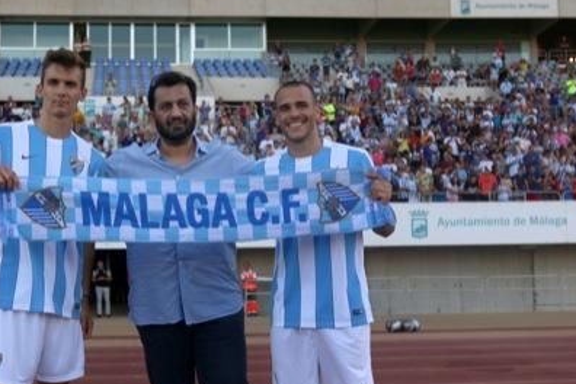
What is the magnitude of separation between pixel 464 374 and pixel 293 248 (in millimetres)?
8069

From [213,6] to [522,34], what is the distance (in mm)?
14104

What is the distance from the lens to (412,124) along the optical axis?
29009mm

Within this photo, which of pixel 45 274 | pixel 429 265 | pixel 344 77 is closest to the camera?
pixel 45 274

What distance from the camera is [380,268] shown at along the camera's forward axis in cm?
2444

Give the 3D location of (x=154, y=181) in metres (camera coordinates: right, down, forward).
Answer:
(-0.74, -0.06, 4.65)

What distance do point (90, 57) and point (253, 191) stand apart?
29.7m

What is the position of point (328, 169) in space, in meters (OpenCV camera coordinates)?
(0.21, -0.12, 4.76)

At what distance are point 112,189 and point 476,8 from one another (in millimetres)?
34229

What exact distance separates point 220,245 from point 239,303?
34 centimetres

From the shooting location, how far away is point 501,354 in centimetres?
1480

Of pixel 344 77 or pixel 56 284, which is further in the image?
pixel 344 77

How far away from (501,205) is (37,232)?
837 inches

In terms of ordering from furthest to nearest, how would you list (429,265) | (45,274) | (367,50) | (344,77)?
(367,50) → (344,77) → (429,265) → (45,274)

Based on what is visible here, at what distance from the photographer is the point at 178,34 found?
34556 mm

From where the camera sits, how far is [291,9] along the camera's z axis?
116ft

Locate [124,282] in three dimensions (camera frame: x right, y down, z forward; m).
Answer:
(-5.26, 2.93, 26.92)

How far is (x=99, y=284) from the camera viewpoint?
22011 millimetres

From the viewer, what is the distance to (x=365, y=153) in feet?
16.4

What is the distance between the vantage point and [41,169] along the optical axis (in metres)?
4.54

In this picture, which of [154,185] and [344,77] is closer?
[154,185]

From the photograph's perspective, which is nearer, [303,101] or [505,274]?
[303,101]

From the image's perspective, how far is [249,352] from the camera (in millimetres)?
14477
